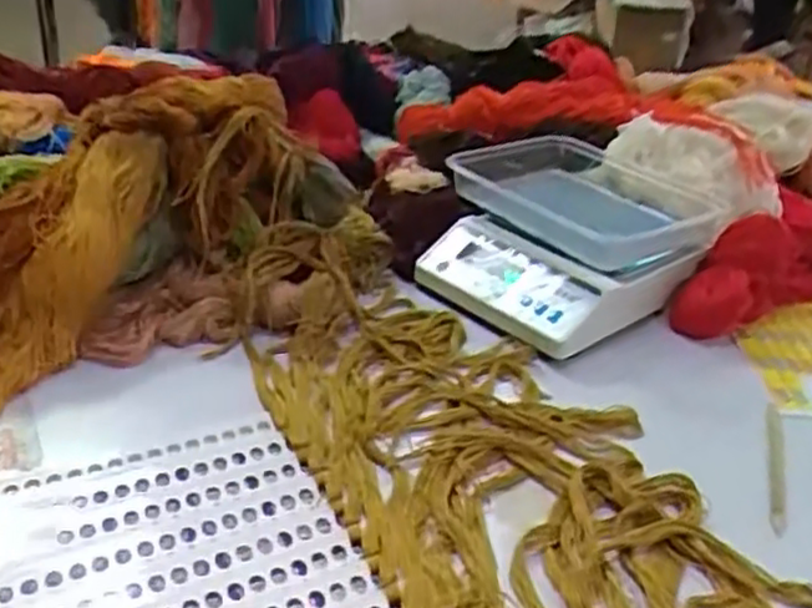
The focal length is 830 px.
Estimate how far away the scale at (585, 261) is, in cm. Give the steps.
Opposite edges: (447, 162), (692, 273)
True size across the line of sight ~ 27.3 cm
Apparent size = sqrt((692 - 447)**2 + (273 - 162)**2) = 269 px
Distance = focal length * true size / apparent size = 830 * 27.3 / 269 = 84.2 cm
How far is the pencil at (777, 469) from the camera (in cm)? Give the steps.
Opposite edges: (773, 403), (778, 536)
True size across the line of sight ~ 10.1 cm
Apparent size = sqrt((778 - 773)**2 + (536 - 403)**2) = 133 px
Distance = focal length * true size / apparent size = 830 * 10.1 / 133 = 63.0 cm
